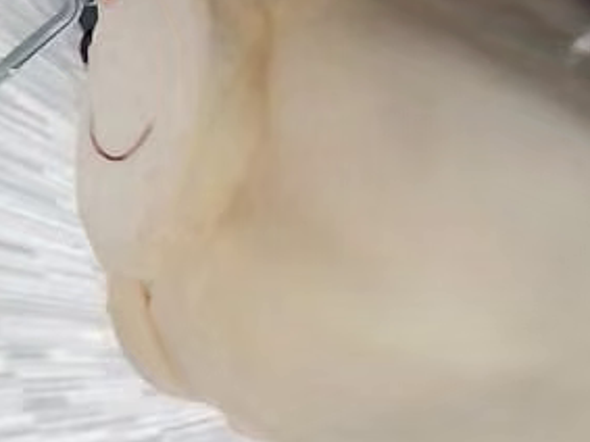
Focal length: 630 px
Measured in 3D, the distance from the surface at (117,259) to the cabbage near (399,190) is 38 mm.
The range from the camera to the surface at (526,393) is 61 mm.
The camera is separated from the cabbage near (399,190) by 57 mm.
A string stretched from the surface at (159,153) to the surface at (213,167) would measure 7 mm.
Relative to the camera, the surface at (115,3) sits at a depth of 75 mm.
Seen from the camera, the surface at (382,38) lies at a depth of 56 mm.
